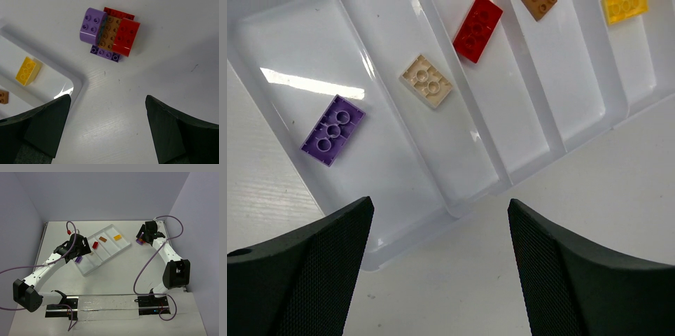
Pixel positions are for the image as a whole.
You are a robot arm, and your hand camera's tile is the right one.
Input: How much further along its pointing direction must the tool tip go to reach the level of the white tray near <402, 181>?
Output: 10.5cm
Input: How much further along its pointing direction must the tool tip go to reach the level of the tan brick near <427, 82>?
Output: 16.8cm
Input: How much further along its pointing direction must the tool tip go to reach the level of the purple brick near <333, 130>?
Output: 11.8cm
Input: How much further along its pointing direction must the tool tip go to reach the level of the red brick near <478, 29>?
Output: 21.7cm
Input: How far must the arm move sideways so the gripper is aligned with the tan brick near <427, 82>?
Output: 2.0cm to the left
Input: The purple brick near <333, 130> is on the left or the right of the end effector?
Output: left
